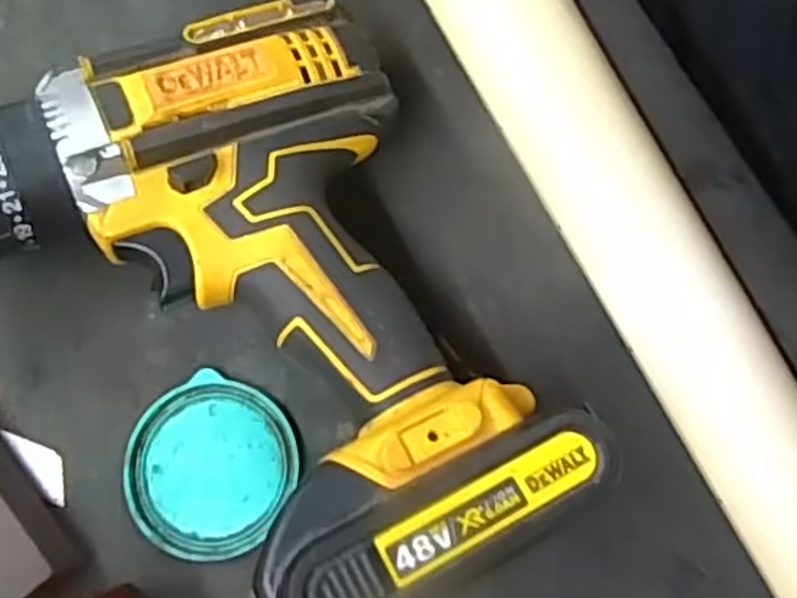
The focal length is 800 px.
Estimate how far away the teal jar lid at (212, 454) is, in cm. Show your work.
Edges: (211, 369), (211, 564)
Actual size ≈ 7.2 cm
Size in the image = 564 − 369 = 195 px
Distance = focal length × actual size ÷ size in the image = 800 × 7.2 ÷ 195 = 29.5 cm
